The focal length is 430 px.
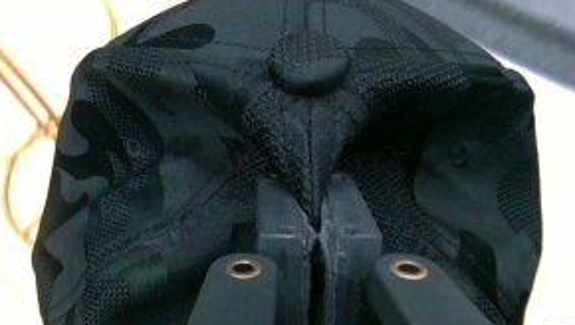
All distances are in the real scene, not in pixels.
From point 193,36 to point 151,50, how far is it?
15mm

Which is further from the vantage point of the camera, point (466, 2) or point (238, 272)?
point (466, 2)

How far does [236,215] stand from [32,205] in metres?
0.353

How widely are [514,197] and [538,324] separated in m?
0.271

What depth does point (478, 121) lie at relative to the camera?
5.31 inches

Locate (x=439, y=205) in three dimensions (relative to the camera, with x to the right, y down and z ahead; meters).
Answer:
(0.048, 0.014, 0.139)

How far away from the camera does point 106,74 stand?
129mm

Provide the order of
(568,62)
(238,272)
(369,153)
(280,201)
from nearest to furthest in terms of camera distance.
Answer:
(238,272) < (280,201) < (369,153) < (568,62)

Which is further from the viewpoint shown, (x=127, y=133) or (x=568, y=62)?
(x=568, y=62)

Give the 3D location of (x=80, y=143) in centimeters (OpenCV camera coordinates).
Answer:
(-7.3, -0.7, 14.8)

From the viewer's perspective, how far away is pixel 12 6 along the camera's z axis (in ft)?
1.662

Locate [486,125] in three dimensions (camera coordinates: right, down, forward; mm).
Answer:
(62, -11, 137)

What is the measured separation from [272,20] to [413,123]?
2.23 inches

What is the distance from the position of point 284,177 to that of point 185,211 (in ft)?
0.121

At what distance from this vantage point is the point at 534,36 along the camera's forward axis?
4.304 ft

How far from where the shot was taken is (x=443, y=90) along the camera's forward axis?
0.392 feet

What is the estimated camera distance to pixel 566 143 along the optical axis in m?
0.438

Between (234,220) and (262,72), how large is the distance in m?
0.042

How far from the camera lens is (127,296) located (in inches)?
4.44

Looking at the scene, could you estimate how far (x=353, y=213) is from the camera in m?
0.092

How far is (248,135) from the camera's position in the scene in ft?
0.386

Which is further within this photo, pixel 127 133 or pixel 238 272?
pixel 127 133

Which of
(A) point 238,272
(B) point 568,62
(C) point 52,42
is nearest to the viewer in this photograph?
(A) point 238,272
